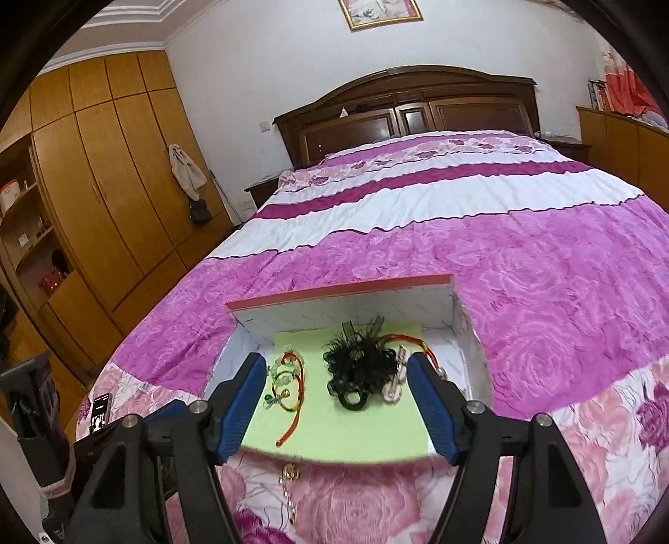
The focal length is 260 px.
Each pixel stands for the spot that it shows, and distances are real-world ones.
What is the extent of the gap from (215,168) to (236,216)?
0.551 m

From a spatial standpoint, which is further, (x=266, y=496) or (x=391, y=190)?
(x=391, y=190)

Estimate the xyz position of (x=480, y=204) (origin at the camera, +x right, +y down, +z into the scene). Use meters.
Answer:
(0.329, -0.196, 0.491)

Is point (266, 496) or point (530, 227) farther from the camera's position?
point (530, 227)

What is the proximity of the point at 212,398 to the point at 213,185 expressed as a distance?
2572 millimetres

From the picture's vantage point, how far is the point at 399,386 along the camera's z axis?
23.4cm

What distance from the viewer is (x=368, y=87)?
1.389m

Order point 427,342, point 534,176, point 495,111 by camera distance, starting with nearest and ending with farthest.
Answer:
point 427,342
point 534,176
point 495,111

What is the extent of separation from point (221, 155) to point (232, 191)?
374 mm

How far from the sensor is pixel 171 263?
1.746 metres

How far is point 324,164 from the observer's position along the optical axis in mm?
1385

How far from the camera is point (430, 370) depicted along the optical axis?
0.093 m

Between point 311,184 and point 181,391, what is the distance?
1089 mm

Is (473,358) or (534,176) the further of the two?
(534,176)

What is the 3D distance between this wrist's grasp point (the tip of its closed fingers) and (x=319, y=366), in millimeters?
172

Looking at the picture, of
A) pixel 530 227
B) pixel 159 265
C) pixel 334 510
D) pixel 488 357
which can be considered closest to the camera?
pixel 334 510

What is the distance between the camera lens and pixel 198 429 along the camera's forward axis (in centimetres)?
6.2

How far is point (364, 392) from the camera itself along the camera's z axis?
0.228m

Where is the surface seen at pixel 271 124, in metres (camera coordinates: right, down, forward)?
(-0.519, -1.355, 1.736)

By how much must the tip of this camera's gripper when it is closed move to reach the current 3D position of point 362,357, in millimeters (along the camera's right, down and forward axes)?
(25, 27, 106)

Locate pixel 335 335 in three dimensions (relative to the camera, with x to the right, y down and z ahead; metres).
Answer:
(0.000, 0.054, 0.307)

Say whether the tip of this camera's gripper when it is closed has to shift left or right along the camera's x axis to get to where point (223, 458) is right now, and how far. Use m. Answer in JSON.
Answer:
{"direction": "left", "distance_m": 0.035}

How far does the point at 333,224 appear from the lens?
0.642 m

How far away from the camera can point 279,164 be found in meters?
1.957

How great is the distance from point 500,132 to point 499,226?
1.332 metres

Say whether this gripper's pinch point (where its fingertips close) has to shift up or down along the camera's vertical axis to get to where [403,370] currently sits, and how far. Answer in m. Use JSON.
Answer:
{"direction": "down", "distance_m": 0.044}

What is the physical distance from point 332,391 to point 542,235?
422mm
